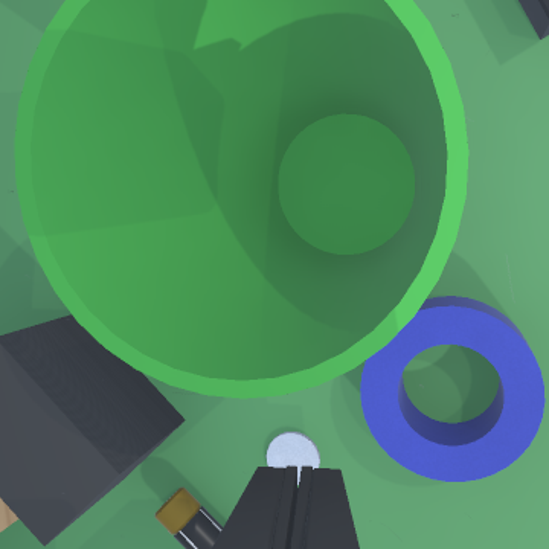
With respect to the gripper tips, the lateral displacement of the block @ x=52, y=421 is 81 millimetres to the left.
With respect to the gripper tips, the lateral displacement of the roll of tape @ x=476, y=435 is 47 millimetres to the right.
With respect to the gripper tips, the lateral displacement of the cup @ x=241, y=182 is 24 millimetres to the left.
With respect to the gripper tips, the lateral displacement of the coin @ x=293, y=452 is 12 millimetres to the left.
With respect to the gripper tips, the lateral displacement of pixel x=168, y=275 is 29 millimetres to the left.
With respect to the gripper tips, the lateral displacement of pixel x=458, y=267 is 43 millimetres to the right.
